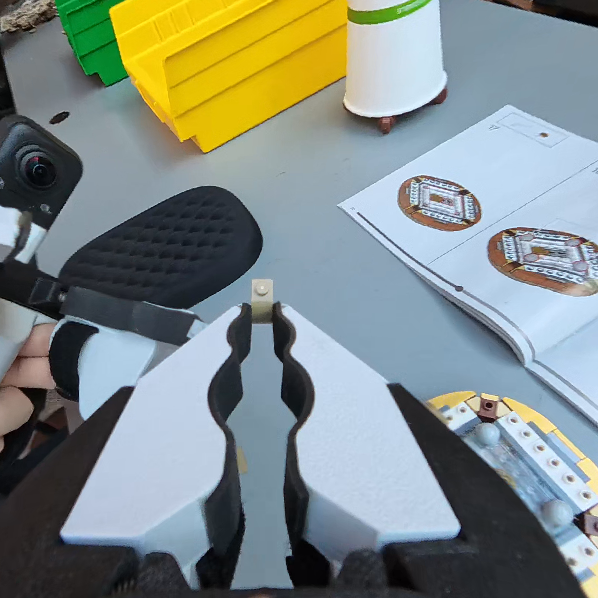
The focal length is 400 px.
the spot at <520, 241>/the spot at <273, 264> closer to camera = the spot at <520, 241>
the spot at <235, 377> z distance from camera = 10.6cm
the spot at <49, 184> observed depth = 22.9cm
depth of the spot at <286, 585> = 18.8cm
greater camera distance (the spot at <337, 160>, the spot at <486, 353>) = the spot at <337, 160>
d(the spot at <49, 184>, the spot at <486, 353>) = 27.4cm
